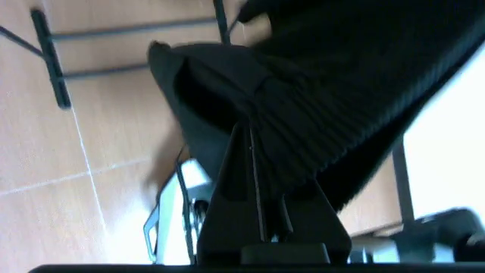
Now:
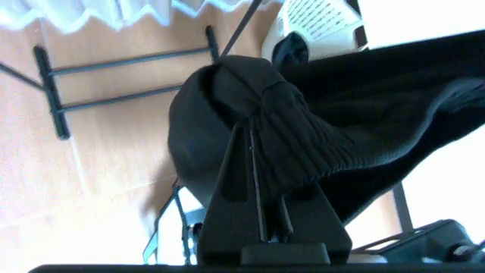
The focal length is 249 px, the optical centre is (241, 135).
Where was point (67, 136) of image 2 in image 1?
[68, 106]
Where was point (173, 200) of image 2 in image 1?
[176, 175]
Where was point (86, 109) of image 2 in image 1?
[86, 78]
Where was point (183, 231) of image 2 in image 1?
[184, 206]
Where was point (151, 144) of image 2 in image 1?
[154, 117]
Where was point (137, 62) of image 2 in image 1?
[140, 30]
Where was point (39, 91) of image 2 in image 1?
[37, 56]
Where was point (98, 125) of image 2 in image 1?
[99, 95]
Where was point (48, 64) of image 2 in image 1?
[47, 28]
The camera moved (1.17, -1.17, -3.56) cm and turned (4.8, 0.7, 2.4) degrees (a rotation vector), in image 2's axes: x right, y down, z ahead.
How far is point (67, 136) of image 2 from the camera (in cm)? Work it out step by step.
Same point in image 1: (68, 106)
Lens distortion: small
With the camera's turn undone = (68, 106) rotated by (-4.8, -0.7, -2.4) degrees = (64, 134)
Shift in x = 64 - 67 = -3 px, too small to triangulate
Depth by eye ≈ 105.4 cm
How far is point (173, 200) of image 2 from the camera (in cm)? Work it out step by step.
Same point in image 1: (176, 175)
Lens distortion: small
With the camera's turn undone = (176, 175) rotated by (-4.8, -0.7, -2.4) degrees = (174, 200)
Shift in x = 174 - 173 = 1 px, too small to triangulate
Depth by eye ≈ 91.7 cm
